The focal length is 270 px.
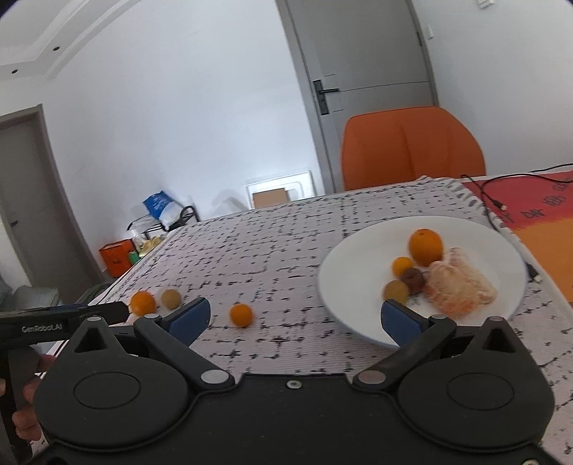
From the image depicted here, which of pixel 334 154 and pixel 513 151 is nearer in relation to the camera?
pixel 513 151

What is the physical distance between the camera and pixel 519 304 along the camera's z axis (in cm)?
14.1

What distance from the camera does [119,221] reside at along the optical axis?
2147 millimetres

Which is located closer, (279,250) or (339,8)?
(279,250)

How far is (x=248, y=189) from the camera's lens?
1.856m

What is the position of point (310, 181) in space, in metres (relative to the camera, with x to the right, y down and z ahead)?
(0.107, -0.367, 1.770)

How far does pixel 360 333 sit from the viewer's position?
17.5 centimetres

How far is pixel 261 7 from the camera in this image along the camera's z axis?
1.267 m

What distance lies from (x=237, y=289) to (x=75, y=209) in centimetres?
291.5

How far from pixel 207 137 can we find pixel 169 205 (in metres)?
0.588

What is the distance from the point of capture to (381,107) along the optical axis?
1.496 meters

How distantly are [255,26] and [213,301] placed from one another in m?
1.788

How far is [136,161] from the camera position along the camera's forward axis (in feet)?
6.147

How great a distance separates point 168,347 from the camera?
2.62 inches

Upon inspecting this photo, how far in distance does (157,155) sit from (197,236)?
1673mm

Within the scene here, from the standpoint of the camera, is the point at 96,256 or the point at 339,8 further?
the point at 96,256

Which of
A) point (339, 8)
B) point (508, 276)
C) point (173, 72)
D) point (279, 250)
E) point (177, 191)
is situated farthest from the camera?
point (177, 191)

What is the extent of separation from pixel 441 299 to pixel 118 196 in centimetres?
254.2

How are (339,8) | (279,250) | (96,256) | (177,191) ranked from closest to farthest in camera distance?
(279,250) → (339,8) → (177,191) → (96,256)

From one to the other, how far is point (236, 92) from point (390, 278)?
1.718 meters

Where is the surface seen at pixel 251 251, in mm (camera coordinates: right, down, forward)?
(-66, 23, 411)

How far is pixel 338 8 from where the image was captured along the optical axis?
1.226 meters

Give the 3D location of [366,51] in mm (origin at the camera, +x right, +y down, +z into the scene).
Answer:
(451, -1161, 1346)
